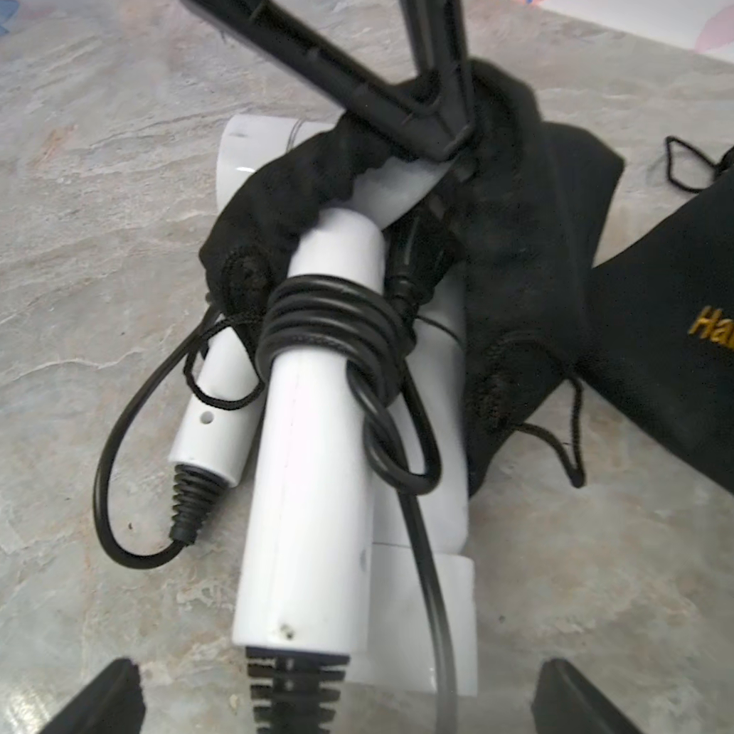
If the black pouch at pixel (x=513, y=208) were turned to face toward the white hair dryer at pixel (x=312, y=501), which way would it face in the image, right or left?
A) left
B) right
A)
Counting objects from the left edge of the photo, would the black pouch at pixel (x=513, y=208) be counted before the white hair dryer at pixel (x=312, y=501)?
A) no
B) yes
A)
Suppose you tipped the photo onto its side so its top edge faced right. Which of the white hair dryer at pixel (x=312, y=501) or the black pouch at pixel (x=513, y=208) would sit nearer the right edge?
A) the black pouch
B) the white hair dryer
A)
